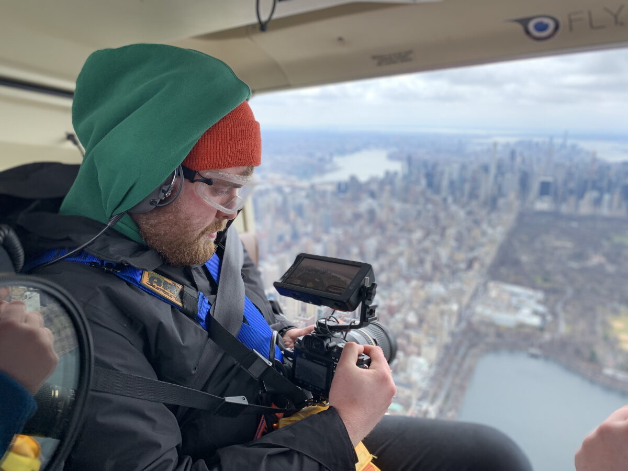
The distance between the camera and the clear safety glasses at (222, 188) comes out to 99.9 centimetres.
As the crow flies, the green fleece hood at (142, 123) to the external camera monitor at (325, 281) is 35.2 centimetres.
The camera is separated from the green fleece hood at (142, 123) by 89.5 centimetres.
The distance from the camera to point (110, 314) is 86.8 centimetres.
